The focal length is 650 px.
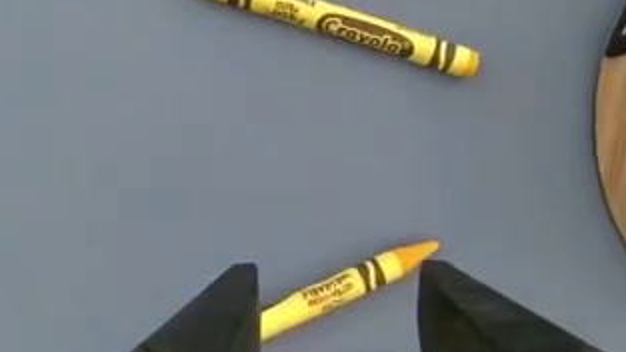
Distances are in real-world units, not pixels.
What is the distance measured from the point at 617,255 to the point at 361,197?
3.34 inches

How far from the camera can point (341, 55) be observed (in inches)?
7.62

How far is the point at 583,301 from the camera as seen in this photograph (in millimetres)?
207

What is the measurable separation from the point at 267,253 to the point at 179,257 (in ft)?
0.08

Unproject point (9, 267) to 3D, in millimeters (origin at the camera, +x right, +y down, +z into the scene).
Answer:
(-84, 25, 173)

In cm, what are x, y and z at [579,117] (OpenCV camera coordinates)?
(8.2, -1.8, 20.8)

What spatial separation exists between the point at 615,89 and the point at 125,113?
14.4 cm

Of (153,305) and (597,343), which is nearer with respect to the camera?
(153,305)

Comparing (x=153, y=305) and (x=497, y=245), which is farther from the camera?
(x=497, y=245)

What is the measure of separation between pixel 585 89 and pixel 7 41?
0.17 metres

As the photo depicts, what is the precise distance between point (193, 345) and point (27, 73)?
129mm

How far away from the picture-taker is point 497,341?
0.258 feet

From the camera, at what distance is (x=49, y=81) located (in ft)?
0.58

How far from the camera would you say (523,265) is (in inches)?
7.99

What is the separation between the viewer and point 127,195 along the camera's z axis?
18.0cm

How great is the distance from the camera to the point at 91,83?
179 mm

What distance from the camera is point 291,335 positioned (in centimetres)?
18.8

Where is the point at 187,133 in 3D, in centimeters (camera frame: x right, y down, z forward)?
(-3.6, -1.2, 18.4)

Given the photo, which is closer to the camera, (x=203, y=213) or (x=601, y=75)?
(x=203, y=213)

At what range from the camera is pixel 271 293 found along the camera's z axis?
18.8 cm

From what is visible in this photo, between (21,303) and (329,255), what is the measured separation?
87mm
